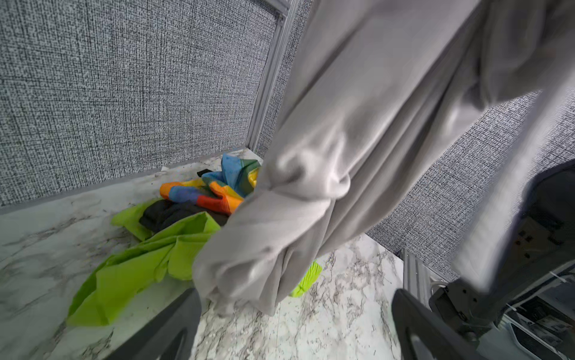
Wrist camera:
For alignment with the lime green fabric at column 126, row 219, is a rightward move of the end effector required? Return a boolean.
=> False
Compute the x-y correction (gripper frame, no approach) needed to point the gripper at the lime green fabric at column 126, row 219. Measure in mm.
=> Left by 304 millimetres / down by 130 millimetres.
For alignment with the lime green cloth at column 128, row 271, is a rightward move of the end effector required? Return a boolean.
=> False
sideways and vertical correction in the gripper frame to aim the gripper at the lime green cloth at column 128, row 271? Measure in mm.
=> Left by 210 millimetres / down by 120 millimetres.
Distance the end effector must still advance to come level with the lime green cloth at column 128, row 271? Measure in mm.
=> 123 millimetres.
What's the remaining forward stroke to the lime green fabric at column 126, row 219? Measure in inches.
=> 10 inches.
